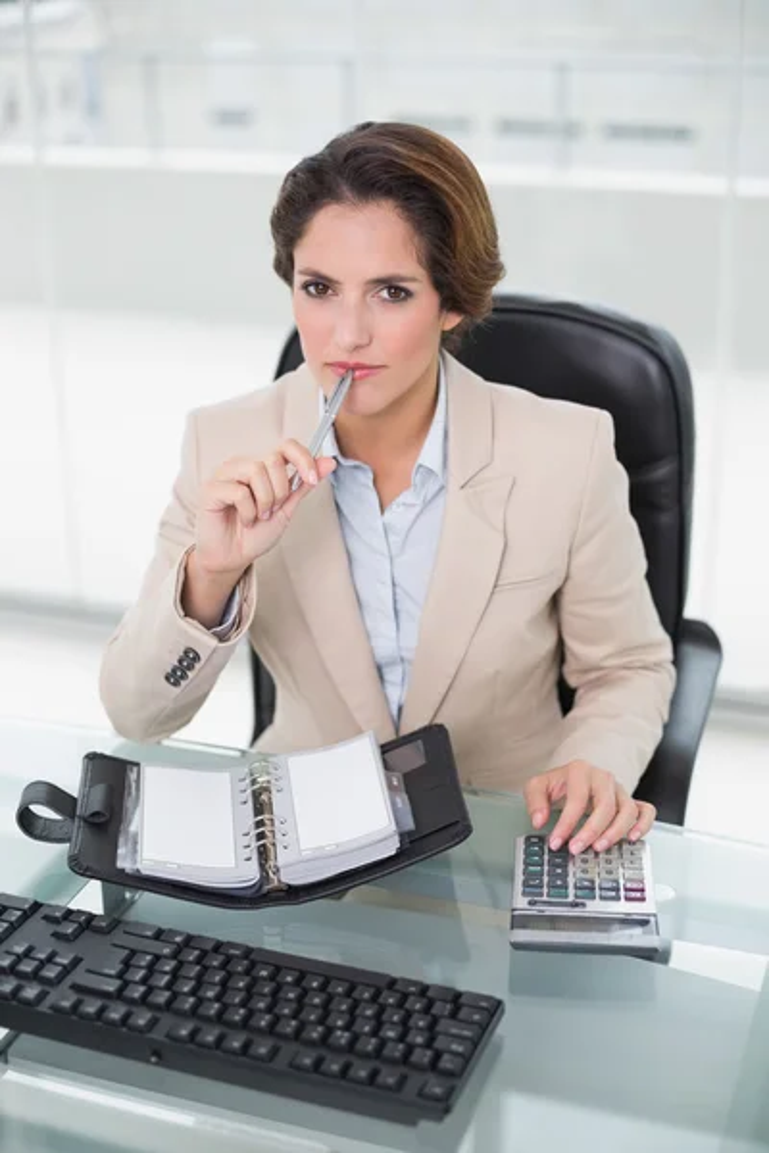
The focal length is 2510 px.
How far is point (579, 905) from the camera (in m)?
1.682
